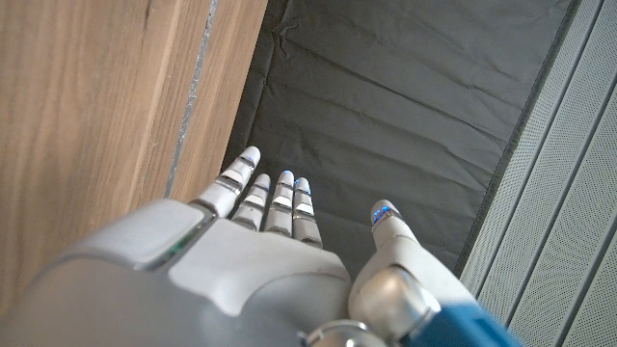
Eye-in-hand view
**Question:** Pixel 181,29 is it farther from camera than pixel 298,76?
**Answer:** Nope.

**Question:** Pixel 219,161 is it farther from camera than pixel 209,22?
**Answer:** Yep.

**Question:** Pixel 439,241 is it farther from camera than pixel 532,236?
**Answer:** Nope.

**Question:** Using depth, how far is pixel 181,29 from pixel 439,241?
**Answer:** 79.6 cm.

